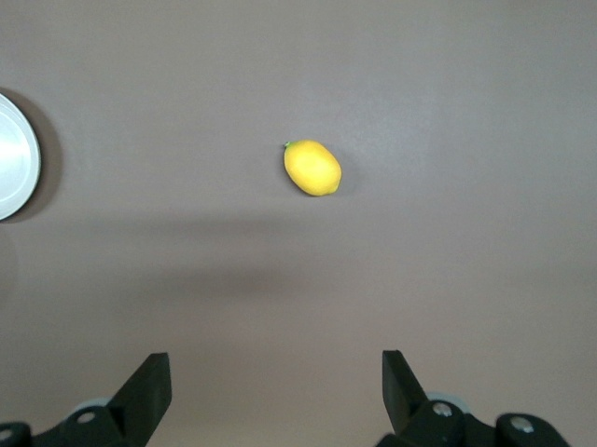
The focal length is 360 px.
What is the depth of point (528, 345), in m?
0.556
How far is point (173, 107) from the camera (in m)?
0.513
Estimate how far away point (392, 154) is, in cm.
52.1
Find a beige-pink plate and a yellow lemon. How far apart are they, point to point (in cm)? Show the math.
Beige-pink plate: at (14, 154), depth ≈ 51.1 cm
Yellow lemon: at (312, 168), depth ≈ 47.2 cm
Gap across the image ≈ 42.6 cm
Depth gap = 51.1 − 47.2 = 3.9 cm
Straight-line distance = √(gap across the image² + depth gap²) = √(42.6² + 3.9²) = 42.8 cm
